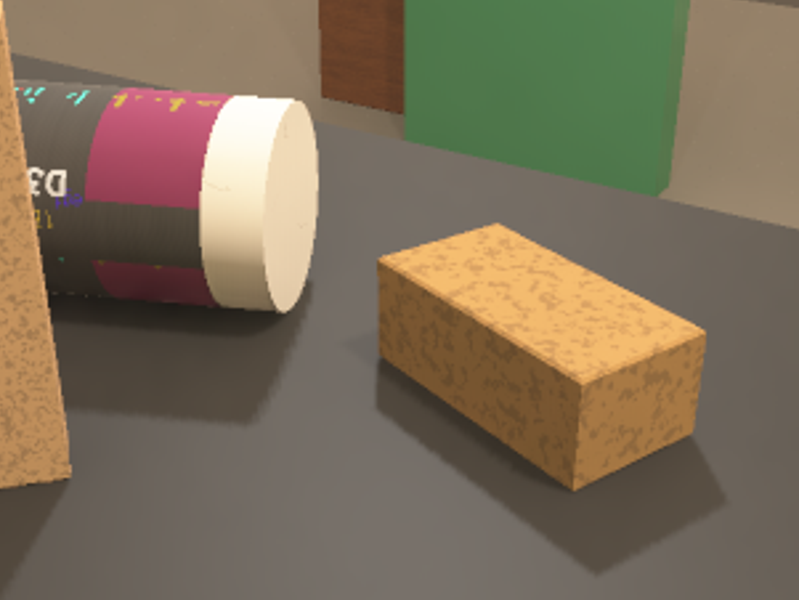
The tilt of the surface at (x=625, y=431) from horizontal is 90°.
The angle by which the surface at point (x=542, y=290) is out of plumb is 90°.
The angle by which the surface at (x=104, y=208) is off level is 75°.
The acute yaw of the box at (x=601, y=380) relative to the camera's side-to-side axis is 55°.
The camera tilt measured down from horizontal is 27°.
